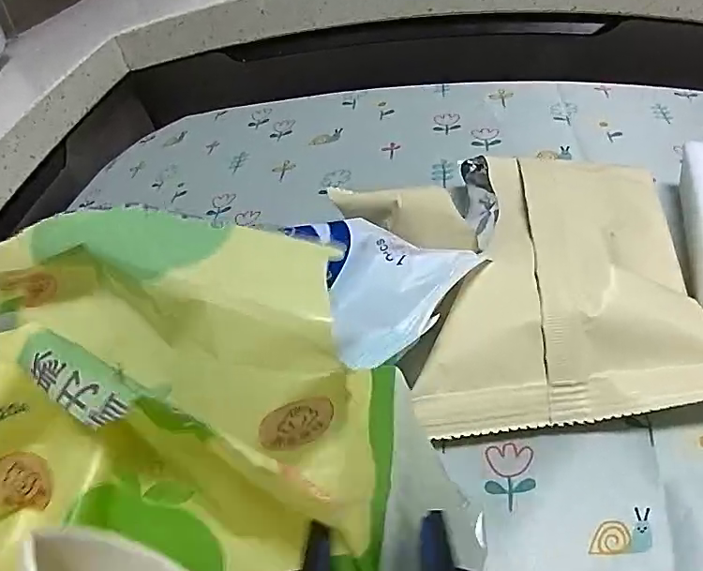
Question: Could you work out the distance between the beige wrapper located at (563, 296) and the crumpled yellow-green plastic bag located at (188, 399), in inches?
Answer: 4.5

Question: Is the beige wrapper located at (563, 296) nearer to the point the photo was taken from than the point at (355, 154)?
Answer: Yes

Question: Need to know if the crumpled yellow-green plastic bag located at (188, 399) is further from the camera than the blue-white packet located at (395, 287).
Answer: No

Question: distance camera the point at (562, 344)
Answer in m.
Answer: 0.167

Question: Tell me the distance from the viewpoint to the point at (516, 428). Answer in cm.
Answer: 16.4

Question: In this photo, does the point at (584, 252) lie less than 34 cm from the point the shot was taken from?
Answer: Yes

